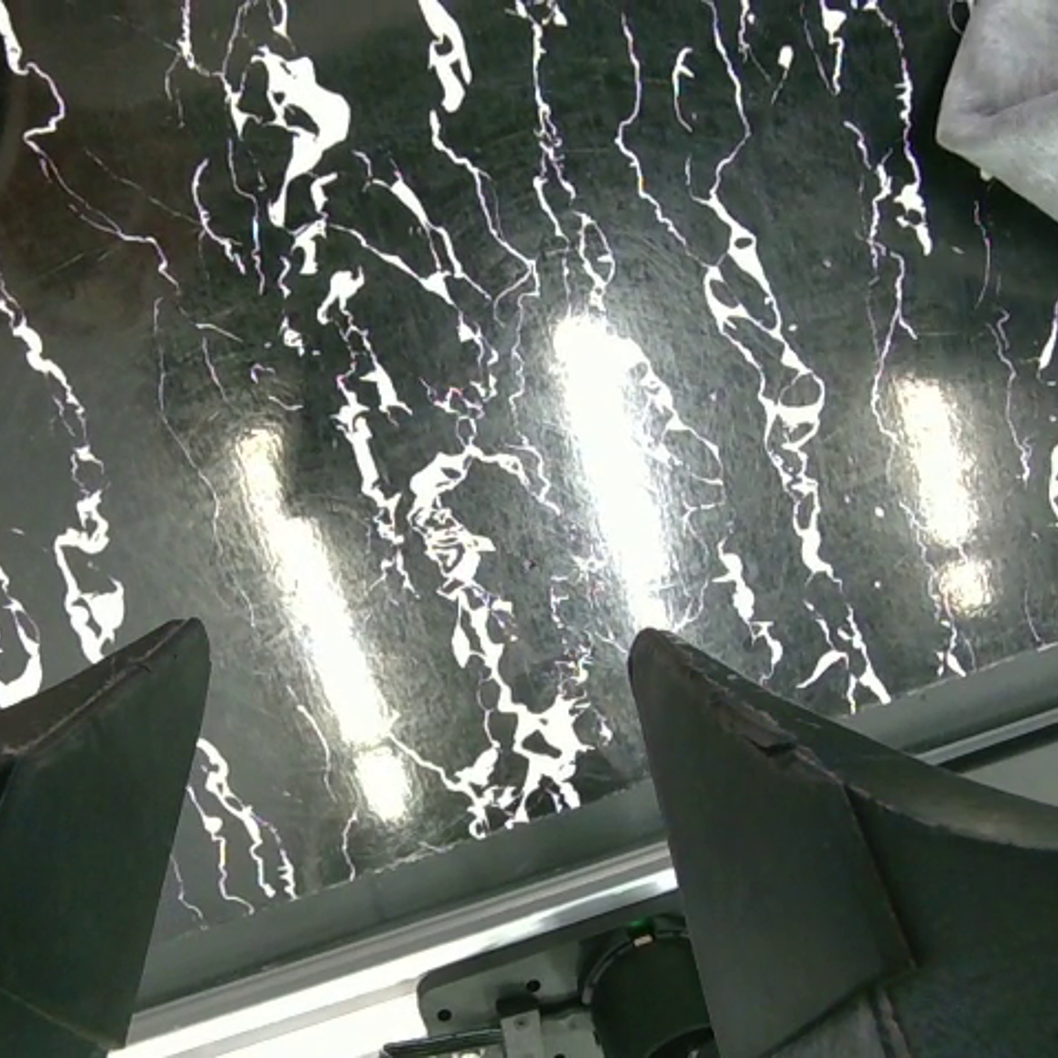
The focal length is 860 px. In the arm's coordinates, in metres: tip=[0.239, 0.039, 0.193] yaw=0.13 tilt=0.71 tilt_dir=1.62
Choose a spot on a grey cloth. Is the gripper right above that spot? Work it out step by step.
Grey cloth: pixel (1037, 104)
Where the gripper would land: (392, 511)
Offset right in the picture ~ 0.238 m
Offset up in the picture ~ 0.152 m
Picture right, in the arm's axes = (cos(yaw), sin(yaw)) = (cos(0.13), sin(0.13)) = (0.992, 0.130)
Picture up, in the arm's axes = (-sin(yaw), cos(yaw)) = (-0.130, 0.992)
Move = offset right * picture right + offset up * picture up = 0.238 * (0.992, 0.130) + 0.152 * (-0.130, 0.992) = (0.216, 0.182) m
Goal = tip + move = (0.239, 0.039) + (0.216, 0.182) = (0.455, 0.221) m
Length of the move = sqrt(0.216**2 + 0.182**2) = 0.282 m
Lined up (within 0.02 m)? 0.282 >= 0.02, so no
